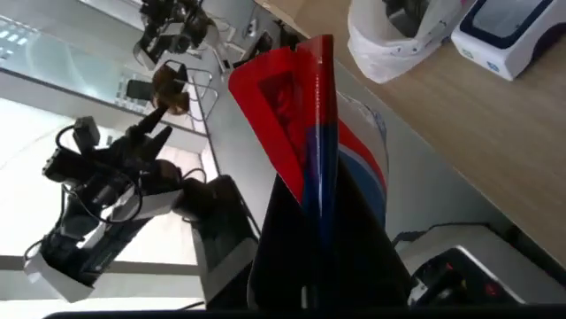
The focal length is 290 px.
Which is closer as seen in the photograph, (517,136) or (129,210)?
(517,136)

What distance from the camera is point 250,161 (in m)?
2.26

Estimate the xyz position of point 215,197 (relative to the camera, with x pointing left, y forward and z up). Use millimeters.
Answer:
(144, 625, -87)

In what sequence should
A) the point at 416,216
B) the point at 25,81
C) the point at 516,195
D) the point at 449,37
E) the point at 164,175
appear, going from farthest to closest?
1. the point at 25,81
2. the point at 416,216
3. the point at 164,175
4. the point at 449,37
5. the point at 516,195

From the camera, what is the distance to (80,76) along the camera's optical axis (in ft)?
9.95

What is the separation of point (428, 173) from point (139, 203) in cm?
103.0

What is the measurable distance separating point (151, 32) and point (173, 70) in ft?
4.83

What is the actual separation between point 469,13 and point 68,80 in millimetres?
3570

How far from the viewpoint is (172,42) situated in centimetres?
165.6

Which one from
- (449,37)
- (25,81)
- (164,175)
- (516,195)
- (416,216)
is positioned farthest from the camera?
(25,81)

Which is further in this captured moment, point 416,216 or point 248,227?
point 416,216

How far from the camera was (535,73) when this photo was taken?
0.37m

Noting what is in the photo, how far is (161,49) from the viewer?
163.7 centimetres

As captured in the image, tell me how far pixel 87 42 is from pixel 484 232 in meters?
4.00

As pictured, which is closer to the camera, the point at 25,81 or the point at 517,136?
the point at 517,136

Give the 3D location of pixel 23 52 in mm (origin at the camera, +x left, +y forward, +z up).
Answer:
(2550, 2828, 1027)

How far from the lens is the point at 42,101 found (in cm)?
265.4

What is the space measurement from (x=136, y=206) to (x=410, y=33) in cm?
55.2

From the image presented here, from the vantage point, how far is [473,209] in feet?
3.16

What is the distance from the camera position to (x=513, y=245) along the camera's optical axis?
81.6cm

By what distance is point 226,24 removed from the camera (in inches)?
128.70

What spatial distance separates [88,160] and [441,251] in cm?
91.8

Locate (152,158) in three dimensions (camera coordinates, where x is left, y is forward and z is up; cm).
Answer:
(22.8, 50.9, -0.2)
